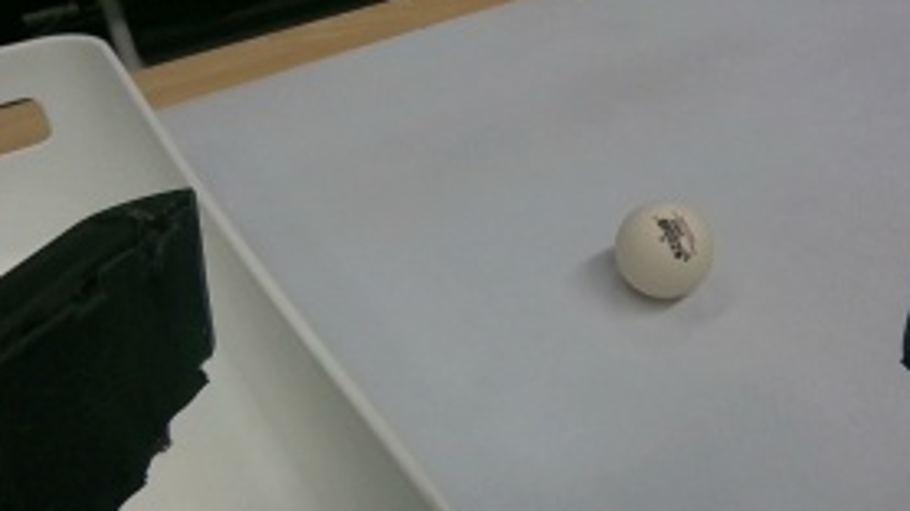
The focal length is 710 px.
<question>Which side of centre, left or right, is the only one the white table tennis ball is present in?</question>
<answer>right</answer>
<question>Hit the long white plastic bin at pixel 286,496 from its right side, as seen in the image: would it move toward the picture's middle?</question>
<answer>no</answer>
